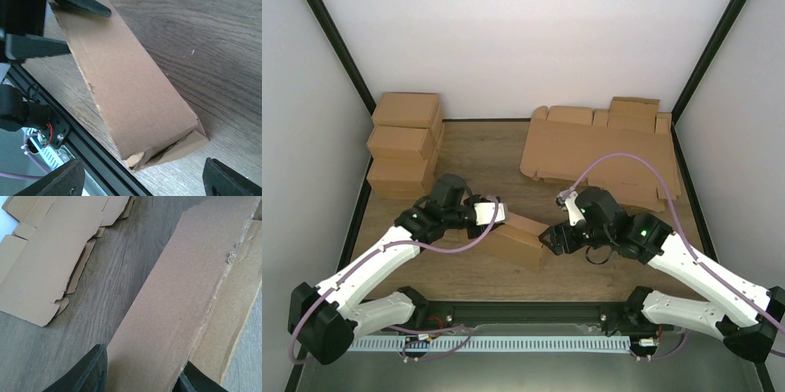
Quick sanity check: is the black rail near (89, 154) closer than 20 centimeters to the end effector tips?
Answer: No.
